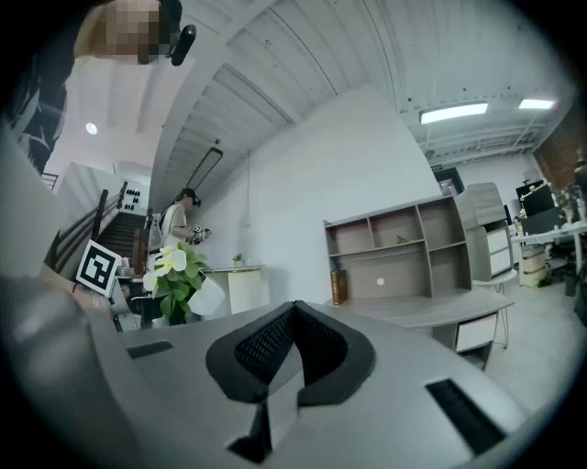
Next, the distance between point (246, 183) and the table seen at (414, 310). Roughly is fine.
214 cm

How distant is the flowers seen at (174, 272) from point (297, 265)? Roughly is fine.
110 cm

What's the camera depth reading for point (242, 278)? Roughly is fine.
109 cm

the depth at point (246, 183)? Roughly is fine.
184 cm

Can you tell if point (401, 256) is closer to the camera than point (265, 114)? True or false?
True

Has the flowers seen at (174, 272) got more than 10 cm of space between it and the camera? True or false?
True

